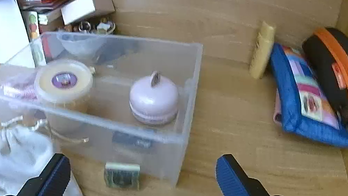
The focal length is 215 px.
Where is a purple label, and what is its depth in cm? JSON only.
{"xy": [64, 81], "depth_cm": 22.5}
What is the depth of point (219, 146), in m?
0.242
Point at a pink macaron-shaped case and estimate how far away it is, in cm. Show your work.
Pixel: (153, 99)
Edges: (154, 71), (154, 125)
Span in the image = 125 − 71 = 54 px
Actual span ≈ 6.5 cm
Distance from the camera = focal length × actual span ÷ span in the image = 215 × 6.5 ÷ 54 = 25.9 cm
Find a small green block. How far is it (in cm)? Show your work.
Pixel: (122, 176)
Edges: (103, 174), (140, 177)
Span in the image = √((140 − 103)² + (177 − 174)²) = 37 px
Actual span ≈ 3.5 cm
Distance from the camera = focal length × actual span ÷ span in the image = 215 × 3.5 ÷ 37 = 20.3 cm
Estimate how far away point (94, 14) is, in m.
0.349
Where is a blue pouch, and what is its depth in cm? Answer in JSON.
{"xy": [307, 111], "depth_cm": 20.0}
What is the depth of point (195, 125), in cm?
26.8
